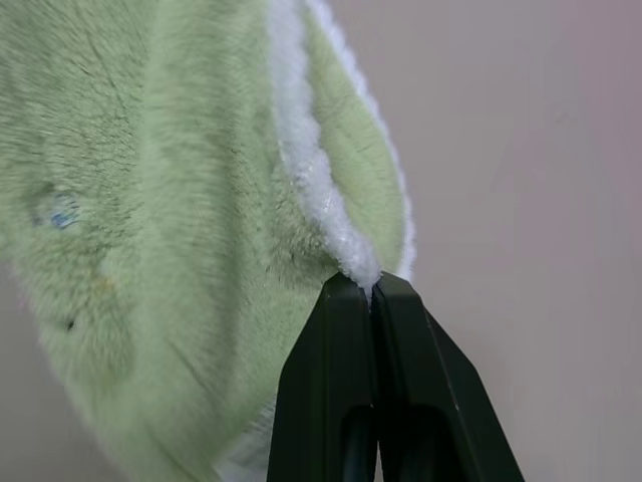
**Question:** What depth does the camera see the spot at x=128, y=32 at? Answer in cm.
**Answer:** roughly 9.3 cm

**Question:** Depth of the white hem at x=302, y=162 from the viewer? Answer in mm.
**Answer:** roughly 88 mm

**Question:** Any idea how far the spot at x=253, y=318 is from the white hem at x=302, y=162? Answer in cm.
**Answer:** roughly 4.1 cm

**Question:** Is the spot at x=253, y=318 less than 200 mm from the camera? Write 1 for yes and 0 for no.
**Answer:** 1

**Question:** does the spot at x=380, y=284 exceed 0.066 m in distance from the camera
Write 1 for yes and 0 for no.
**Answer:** 1

